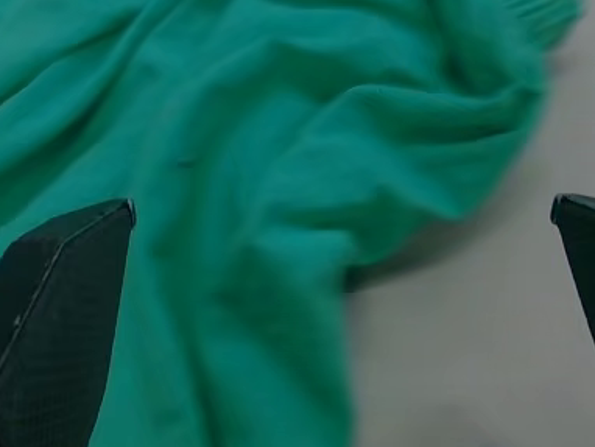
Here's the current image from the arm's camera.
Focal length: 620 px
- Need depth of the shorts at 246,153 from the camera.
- About 155 mm
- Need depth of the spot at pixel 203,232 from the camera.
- About 149 mm
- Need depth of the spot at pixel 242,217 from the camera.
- About 146 mm
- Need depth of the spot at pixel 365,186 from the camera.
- About 137 mm
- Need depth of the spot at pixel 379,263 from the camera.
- About 164 mm
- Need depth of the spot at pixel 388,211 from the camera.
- About 136 mm
